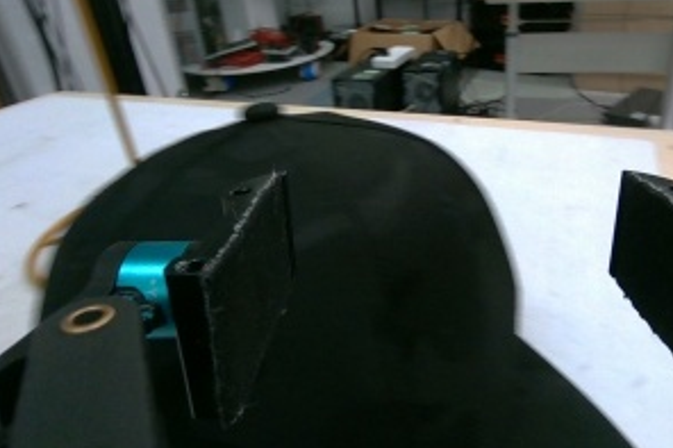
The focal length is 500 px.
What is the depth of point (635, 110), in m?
2.136
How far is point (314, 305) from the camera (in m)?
0.121
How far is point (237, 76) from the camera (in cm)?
294.3
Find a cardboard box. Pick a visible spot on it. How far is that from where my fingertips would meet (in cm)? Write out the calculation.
Where the fingertips would meet: at (441, 210), depth ≈ 11.2 cm
Cardboard box: at (424, 35), depth ≈ 265.4 cm
Ahead = object depth - fingertip depth = 265.4 - 11.2 = 254.2 cm
Right of the fingertips ≈ 10.9 cm
Down from the fingertips ≈ -79.0 cm
Distance = sqrt(ahead^2 + right^2 + down^2) = sqrt(254.2^2 + 10.9^2 + (-79.0)^2) = 266.4 cm
